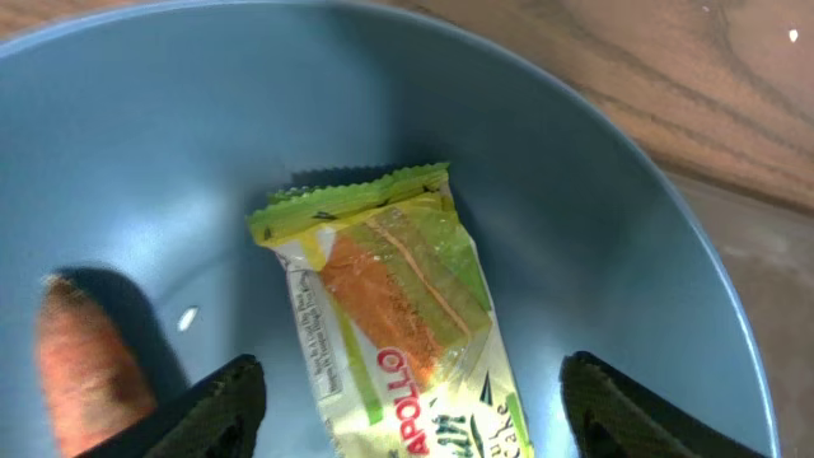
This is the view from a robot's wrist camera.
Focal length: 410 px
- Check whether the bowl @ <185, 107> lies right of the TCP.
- No
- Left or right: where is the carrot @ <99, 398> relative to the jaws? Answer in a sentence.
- The lateral correction needed for the carrot @ <99, 398> is to the left.
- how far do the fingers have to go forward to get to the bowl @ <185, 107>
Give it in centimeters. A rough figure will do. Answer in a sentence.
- The forward offset of the bowl @ <185, 107> from the gripper's fingertips along the approach axis is 2 cm.
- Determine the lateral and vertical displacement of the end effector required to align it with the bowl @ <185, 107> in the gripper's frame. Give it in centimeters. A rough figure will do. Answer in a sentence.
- The sideways and vertical offset from the gripper's axis to the bowl @ <185, 107> is 5 cm to the left and 6 cm up.
